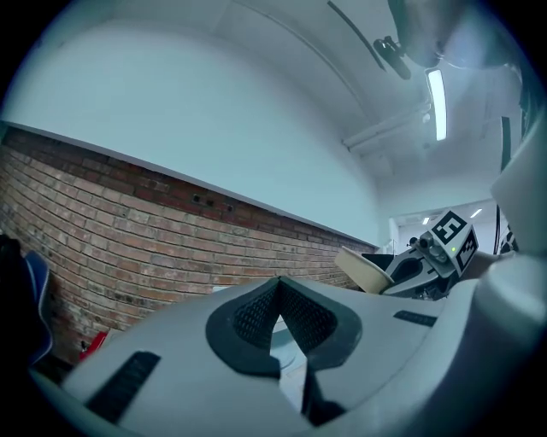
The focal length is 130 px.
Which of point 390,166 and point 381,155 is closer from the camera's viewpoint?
point 381,155

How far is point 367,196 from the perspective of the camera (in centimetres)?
218.3

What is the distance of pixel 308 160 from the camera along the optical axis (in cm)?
108.1

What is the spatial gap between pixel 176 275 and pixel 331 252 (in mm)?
1415

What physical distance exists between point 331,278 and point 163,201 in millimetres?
1640

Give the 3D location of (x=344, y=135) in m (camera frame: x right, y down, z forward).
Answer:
(1.222, -1.462, 1.939)

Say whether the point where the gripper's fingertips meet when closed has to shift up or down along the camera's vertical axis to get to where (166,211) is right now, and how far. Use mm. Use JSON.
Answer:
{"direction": "up", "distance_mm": 79}

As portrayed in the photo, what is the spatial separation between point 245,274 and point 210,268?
0.718 feet

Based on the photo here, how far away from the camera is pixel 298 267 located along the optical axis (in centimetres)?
102.8

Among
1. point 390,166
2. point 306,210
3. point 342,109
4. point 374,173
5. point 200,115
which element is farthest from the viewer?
point 374,173

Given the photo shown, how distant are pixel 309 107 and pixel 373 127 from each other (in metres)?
0.956

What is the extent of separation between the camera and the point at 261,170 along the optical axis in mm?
763

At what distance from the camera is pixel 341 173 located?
1497mm

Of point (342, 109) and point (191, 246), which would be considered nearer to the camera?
point (191, 246)

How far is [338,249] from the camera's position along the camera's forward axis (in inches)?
58.79

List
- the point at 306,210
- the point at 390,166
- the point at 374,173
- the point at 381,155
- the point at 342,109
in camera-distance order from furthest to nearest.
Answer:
the point at 374,173 → the point at 390,166 → the point at 381,155 → the point at 342,109 → the point at 306,210

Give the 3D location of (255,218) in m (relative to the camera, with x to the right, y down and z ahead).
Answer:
(-0.138, 0.018, 0.845)

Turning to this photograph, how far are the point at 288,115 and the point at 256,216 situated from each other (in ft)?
3.232

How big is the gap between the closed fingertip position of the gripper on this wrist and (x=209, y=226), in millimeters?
669

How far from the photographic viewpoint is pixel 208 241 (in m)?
0.651

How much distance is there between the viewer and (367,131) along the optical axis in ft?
4.754

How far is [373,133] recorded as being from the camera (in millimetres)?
1449

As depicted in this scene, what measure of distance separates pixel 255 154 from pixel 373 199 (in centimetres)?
297.8

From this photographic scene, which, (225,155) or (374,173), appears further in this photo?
(374,173)

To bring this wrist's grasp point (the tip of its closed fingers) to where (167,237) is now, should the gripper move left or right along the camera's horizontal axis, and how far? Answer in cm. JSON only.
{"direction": "left", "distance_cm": 54.6}

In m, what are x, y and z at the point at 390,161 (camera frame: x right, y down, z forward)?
(2.751, -1.321, 2.368)

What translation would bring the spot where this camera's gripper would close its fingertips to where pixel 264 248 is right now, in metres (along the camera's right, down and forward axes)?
(-0.086, 0.168, 0.746)
